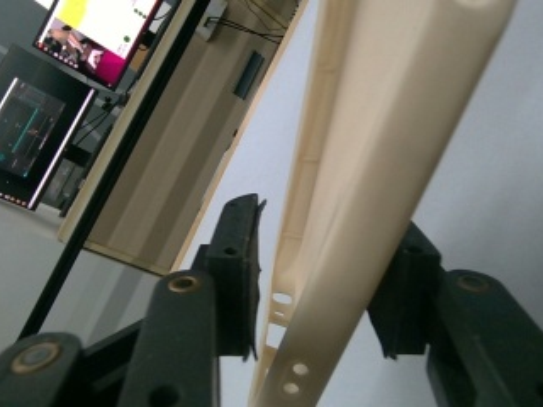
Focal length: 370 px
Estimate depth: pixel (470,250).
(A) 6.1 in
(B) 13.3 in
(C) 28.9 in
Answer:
(A)
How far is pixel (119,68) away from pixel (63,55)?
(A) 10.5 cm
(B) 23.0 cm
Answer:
(B)
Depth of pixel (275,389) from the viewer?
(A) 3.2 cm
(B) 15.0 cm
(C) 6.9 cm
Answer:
(C)
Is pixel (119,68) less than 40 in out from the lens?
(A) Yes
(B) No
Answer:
(B)
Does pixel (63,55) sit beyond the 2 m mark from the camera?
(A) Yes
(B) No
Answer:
(B)
